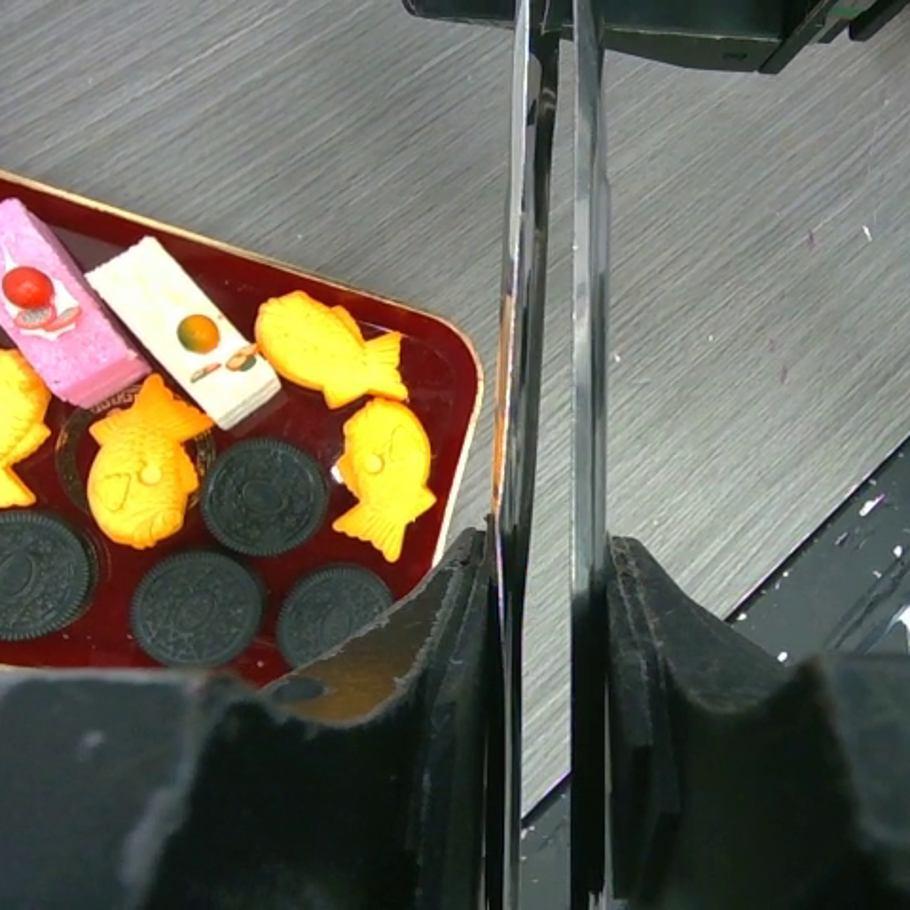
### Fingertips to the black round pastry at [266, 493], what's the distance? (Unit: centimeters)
17.4

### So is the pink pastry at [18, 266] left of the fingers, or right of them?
left

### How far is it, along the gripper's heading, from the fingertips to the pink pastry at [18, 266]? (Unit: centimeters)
11.8

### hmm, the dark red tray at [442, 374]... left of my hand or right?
left

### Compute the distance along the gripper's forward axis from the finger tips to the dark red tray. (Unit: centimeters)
14.5

